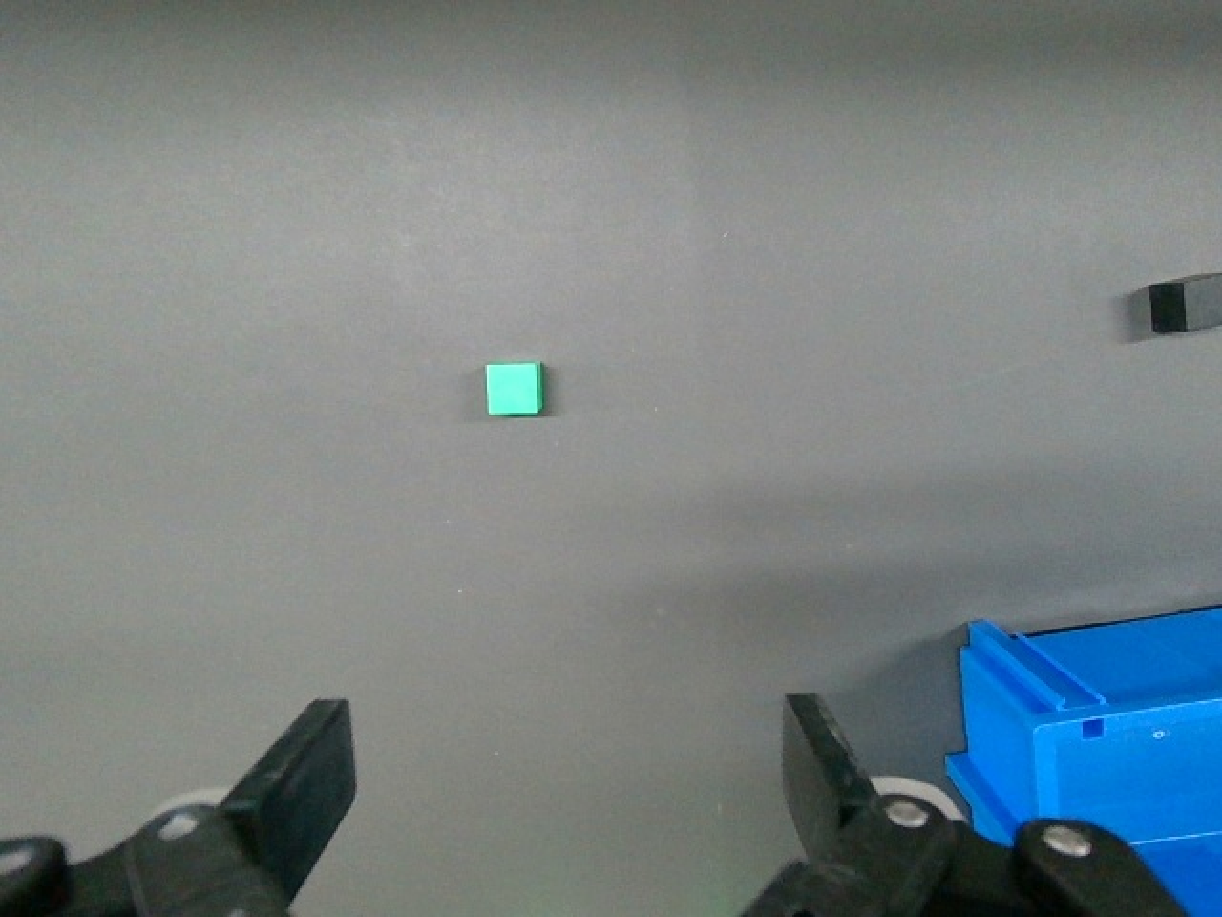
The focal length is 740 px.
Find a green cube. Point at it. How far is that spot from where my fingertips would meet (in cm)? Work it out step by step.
Where the fingertips would meet: at (570, 746), depth ~ 16.4 cm
Green cube: at (516, 383), depth ~ 53.6 cm
Ahead = object depth - fingertip depth = 53.6 - 16.4 = 37.2 cm
Right of the fingertips ~ -6.2 cm
Down from the fingertips ~ -12.3 cm
Straight-line distance = sqrt(ahead**2 + right**2 + down**2) = sqrt(37.2**2 + (-6.2)**2 + (-12.3)**2) = 39.7 cm
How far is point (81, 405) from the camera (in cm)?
56.3
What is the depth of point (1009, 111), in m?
0.52
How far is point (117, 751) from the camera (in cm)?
62.0
